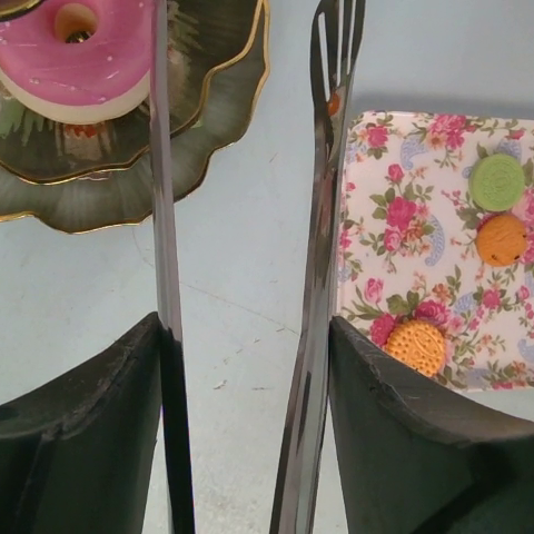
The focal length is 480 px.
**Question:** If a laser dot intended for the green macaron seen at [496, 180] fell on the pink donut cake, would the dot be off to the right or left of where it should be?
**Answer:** left

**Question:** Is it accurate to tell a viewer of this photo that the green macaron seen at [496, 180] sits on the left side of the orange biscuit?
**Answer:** no

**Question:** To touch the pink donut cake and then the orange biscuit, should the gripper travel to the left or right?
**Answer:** right

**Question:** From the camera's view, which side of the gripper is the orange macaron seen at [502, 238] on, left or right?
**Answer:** right

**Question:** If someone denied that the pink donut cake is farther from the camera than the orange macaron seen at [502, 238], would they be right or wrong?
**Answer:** right

